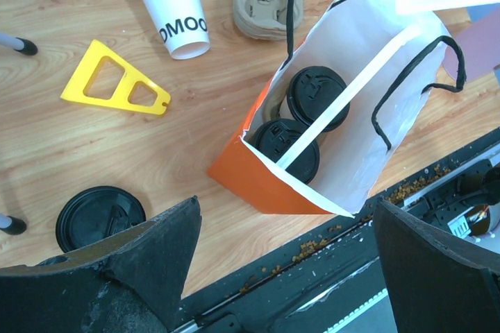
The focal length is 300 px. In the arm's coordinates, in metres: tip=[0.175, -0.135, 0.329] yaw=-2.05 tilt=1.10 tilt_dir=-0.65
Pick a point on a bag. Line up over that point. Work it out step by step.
Bag: at (362, 39)
Where the gripper would land: (217, 217)
Gap right in the image ≈ 0.137 m
Gap up in the image ≈ 0.205 m
Image right, in the arm's axes = (cos(yaw), sin(yaw)) = (cos(-2.05), sin(-2.05)) = (-0.461, -0.887)
Image up, in the arm's axes = (-sin(yaw), cos(yaw)) = (0.887, -0.461)
Move = gap right · image right + gap up · image up = 0.137 · (-0.461, -0.887) + 0.205 · (0.887, -0.461) = (0.119, -0.216) m
Target = tip + move = (0.175, -0.135) + (0.119, -0.216) = (0.294, -0.351) m
Distance to move = √(0.119² + (-0.216)²) = 0.247 m
Lined up already (within 0.02 m)? 0.247 ≥ 0.02, so no
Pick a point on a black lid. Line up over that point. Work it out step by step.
Black lid: at (103, 211)
Where the gripper would land: (217, 217)
Gap right in the image ≈ -0.142 m
Gap up in the image ≈ 0.004 m
Image right, in the arm's axes = (cos(yaw), sin(yaw)) = (cos(-2.05), sin(-2.05)) = (-0.461, -0.887)
Image up, in the arm's axes = (-sin(yaw), cos(yaw)) = (0.887, -0.461)
Move = gap right · image right + gap up · image up = -0.142 · (-0.461, -0.887) + 0.004 · (0.887, -0.461) = (0.069, 0.124) m
Target = tip + move = (0.175, -0.135) + (0.069, 0.124) = (0.244, -0.011) m
Distance to move = √(0.069² + 0.124²) = 0.142 m
Lined up already (within 0.02 m)? 0.142 ≥ 0.02, so no
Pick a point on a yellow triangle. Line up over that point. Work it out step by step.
Yellow triangle: at (98, 55)
Where the gripper would land: (217, 217)
Gap right in the image ≈ -0.176 m
Gap up in the image ≈ 0.220 m
Image right, in the arm's axes = (cos(yaw), sin(yaw)) = (cos(-2.05), sin(-2.05)) = (-0.461, -0.887)
Image up, in the arm's axes = (-sin(yaw), cos(yaw)) = (0.887, -0.461)
Move = gap right · image right + gap up · image up = -0.176 · (-0.461, -0.887) + 0.220 · (0.887, -0.461) = (0.276, 0.055) m
Target = tip + move = (0.175, -0.135) + (0.276, 0.055) = (0.451, -0.080) m
Distance to move = √(0.276² + 0.055²) = 0.281 m
Lined up already (within 0.02 m)? 0.281 ≥ 0.02, so no
